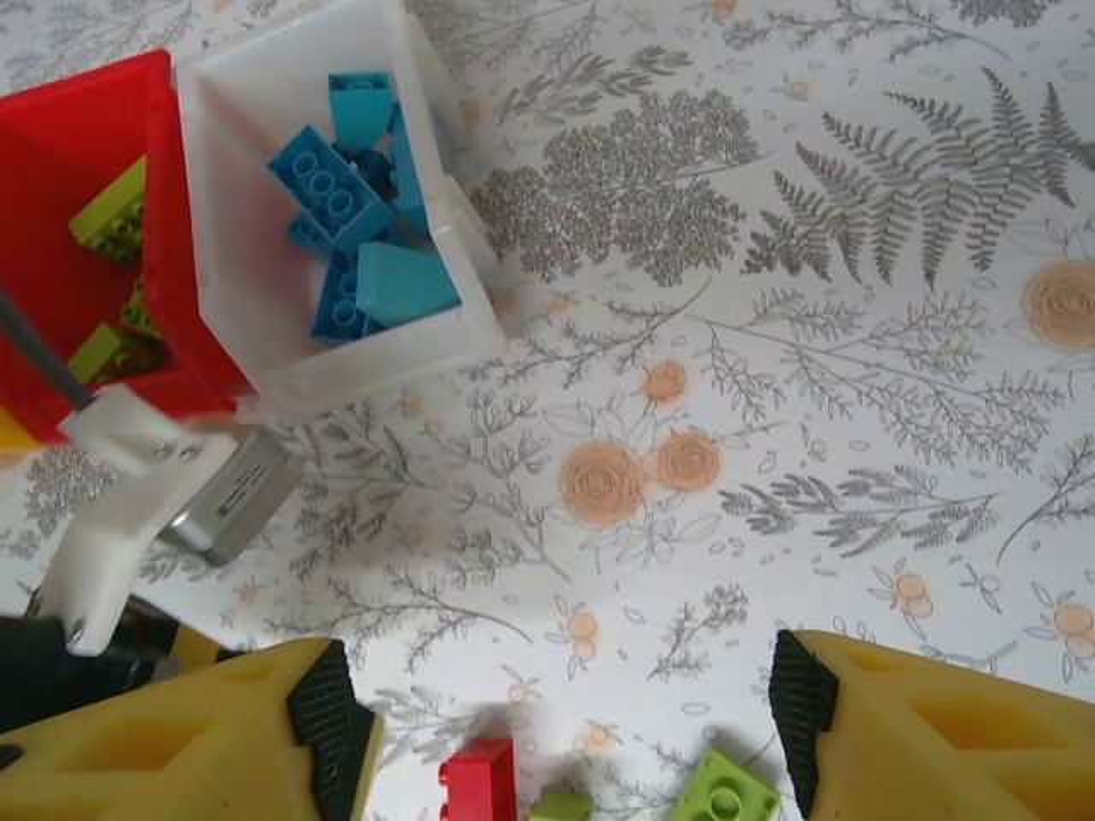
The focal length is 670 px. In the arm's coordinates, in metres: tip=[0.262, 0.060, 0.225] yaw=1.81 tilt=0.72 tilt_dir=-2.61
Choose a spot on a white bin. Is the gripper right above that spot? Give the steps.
White bin: at (368, 368)
Spot straight below the gripper: (676, 605)
Error right in the image ≈ -0.132 m
Error up in the image ≈ 0.108 m
Image right, in the arm's axes = (cos(yaw), sin(yaw)) = (cos(1.81), sin(1.81)) = (-0.237, 0.972)
Image up, in the arm's axes = (-sin(yaw), cos(yaw)) = (-0.972, -0.237)
Move = error right × image right + error up × image up = -0.132 × (-0.237, 0.972) + 0.108 × (-0.972, -0.237) = (-0.074, -0.154) m
Target = tip + move = (0.262, 0.060) + (-0.074, -0.154) = (0.188, -0.094) m
Distance to move = √((-0.074)² + (-0.154)²) = 0.171 m
Lined up (within 0.02 m)? 0.171 ≥ 0.02, so no
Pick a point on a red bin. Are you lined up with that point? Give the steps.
Red bin: at (86, 86)
Spot straight below the gripper: (676, 605)
Error right in the image ≈ -0.275 m
Error up in the image ≈ 0.258 m
Image right, in the arm's axes = (cos(yaw), sin(yaw)) = (cos(1.81), sin(1.81)) = (-0.237, 0.972)
Image up, in the arm's axes = (-sin(yaw), cos(yaw)) = (-0.972, -0.237)
Move = error right × image right + error up × image up = -0.275 × (-0.237, 0.972) + 0.258 × (-0.972, -0.237) = (-0.186, -0.328) m
Target = tip + move = (0.262, 0.060) + (-0.186, -0.328) = (0.076, -0.268) m
Distance to move = √((-0.186)² + (-0.328)²) = 0.377 m
Lined up (within 0.02 m)? 0.377 ≥ 0.02, so no
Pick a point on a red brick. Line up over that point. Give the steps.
Red brick: at (479, 779)
Spot straight below the gripper: (676, 605)
Error right in the image ≈ -0.080 m
Error up in the image ≈ -0.066 m
Image right, in the arm's axes = (cos(yaw), sin(yaw)) = (cos(1.81), sin(1.81)) = (-0.237, 0.972)
Image up, in the arm's axes = (-sin(yaw), cos(yaw)) = (-0.972, -0.237)
Move = error right × image right + error up × image up = -0.080 × (-0.237, 0.972) + (-0.066) × (-0.972, -0.237) = (0.083, -0.062) m
Target = tip + move = (0.262, 0.060) + (0.083, -0.062) = (0.345, -0.002) m
Distance to move = √(0.083² + (-0.062)²) = 0.104 m
Already lined up (within 0.02 m)? 0.104 ≥ 0.02, so no
